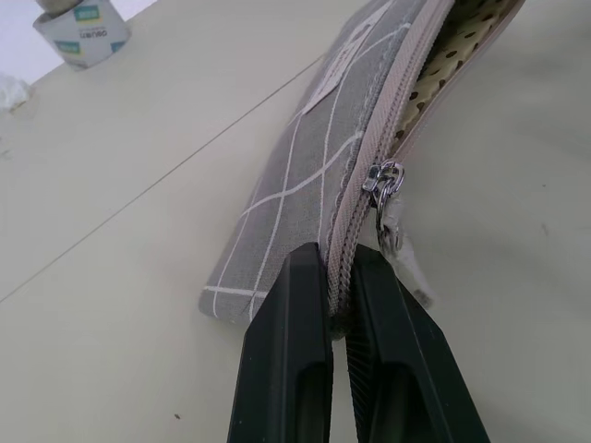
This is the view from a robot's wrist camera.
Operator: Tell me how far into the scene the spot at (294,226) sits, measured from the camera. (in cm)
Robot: ~12.2 centimeters
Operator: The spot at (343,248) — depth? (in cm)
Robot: ~7.8 centimeters
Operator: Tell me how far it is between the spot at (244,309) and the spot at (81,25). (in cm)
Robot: ~45.6 centimeters
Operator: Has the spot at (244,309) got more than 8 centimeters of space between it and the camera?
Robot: yes
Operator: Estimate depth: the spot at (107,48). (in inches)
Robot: ~17.9 inches
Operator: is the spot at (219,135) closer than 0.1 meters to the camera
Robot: no
